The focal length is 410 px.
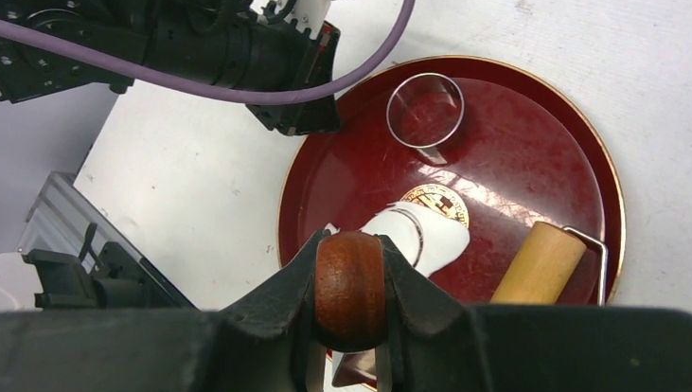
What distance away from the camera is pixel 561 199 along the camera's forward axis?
1.079 feet

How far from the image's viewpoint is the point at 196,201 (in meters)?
0.512

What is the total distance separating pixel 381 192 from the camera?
0.402 m

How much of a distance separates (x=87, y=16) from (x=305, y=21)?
14.5cm

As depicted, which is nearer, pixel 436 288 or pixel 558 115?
pixel 436 288

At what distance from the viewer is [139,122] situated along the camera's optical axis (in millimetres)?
588

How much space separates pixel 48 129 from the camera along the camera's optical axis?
24.48 inches

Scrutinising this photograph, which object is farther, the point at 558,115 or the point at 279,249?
the point at 279,249

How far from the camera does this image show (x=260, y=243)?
45.9 cm

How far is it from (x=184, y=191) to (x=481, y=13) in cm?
40.1

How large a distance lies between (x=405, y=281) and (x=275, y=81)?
0.256 meters

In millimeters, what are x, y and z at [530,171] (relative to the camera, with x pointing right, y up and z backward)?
(157, 20, -343)

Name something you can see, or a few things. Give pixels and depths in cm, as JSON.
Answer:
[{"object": "red plate", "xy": [529, 153], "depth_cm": 34.6}]

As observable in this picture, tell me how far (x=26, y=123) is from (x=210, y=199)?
12.85 inches

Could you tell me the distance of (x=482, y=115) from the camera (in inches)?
14.56

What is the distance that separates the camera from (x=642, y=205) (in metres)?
0.307

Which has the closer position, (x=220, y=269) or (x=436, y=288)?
(x=436, y=288)

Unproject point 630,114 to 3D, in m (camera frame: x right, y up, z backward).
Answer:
(0.231, 0.066, -0.321)
